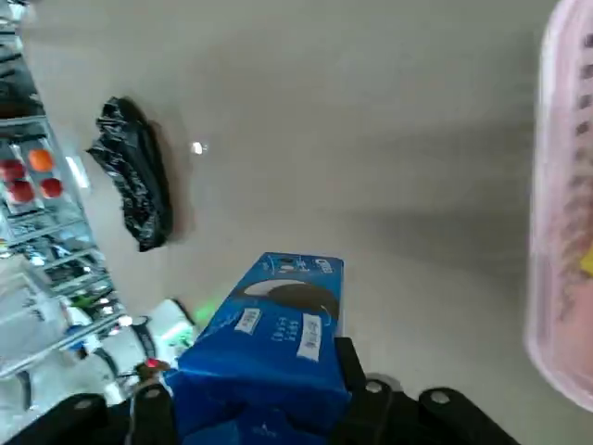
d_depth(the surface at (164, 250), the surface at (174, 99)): 31.3 centimeters
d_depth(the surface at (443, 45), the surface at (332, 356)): 23.3 centimeters
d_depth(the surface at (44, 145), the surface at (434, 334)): 76.0 centimeters
